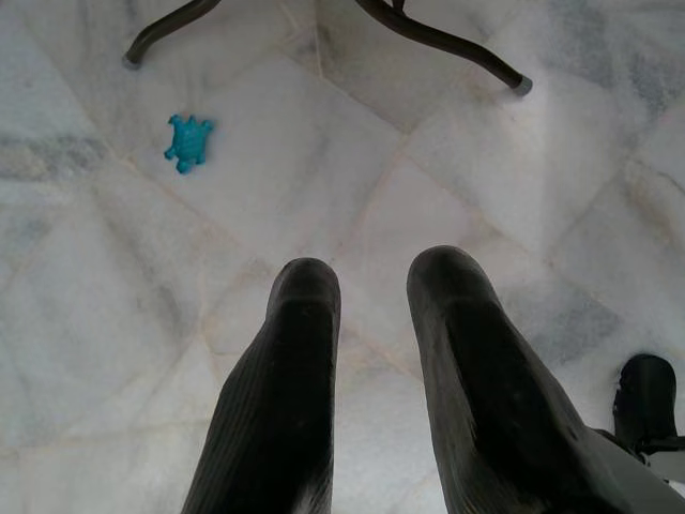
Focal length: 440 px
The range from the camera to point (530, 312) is 63.5 centimeters.
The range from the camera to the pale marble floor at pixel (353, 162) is 67.5 centimeters.
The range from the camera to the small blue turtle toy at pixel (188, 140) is 68.6 centimeters.
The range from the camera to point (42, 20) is 75.7 centimeters.
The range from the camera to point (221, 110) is 70.4 centimeters.
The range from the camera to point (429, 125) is 66.6 centimeters.
